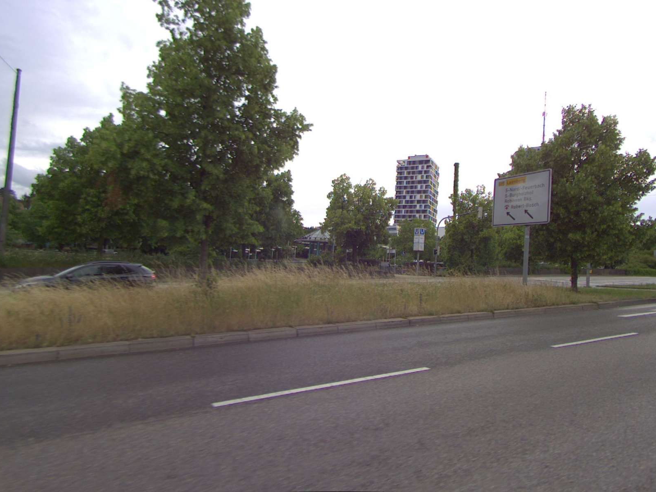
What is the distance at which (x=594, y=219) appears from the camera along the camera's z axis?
1660 centimetres

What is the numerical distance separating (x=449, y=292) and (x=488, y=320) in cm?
180

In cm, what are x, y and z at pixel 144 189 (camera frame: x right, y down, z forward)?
(-377, -112, 844)

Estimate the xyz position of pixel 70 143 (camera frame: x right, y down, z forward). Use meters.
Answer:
(-17.51, -6.71, 28.05)

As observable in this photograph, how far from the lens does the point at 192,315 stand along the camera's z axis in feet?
27.1

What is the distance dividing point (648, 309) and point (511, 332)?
749 centimetres

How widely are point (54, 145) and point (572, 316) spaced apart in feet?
97.4

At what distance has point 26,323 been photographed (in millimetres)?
6974

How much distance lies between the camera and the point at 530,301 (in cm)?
1262

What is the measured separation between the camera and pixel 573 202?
17.6 metres

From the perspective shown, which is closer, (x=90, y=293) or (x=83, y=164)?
(x=90, y=293)

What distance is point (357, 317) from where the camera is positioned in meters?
9.25

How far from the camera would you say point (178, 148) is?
10019 mm

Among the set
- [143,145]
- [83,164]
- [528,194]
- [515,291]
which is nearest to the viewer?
[143,145]

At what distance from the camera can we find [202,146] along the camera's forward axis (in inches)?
364

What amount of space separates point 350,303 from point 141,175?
5.35 m

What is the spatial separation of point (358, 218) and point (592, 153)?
19409mm

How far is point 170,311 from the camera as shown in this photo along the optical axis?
8.08m

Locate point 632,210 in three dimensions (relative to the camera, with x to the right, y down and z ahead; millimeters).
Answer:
(14080, -1598, 18314)

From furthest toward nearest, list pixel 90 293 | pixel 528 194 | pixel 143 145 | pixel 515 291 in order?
pixel 528 194, pixel 515 291, pixel 90 293, pixel 143 145

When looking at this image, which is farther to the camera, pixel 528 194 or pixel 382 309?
pixel 528 194

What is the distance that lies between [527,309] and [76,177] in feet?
86.5

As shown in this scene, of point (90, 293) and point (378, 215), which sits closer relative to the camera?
point (90, 293)
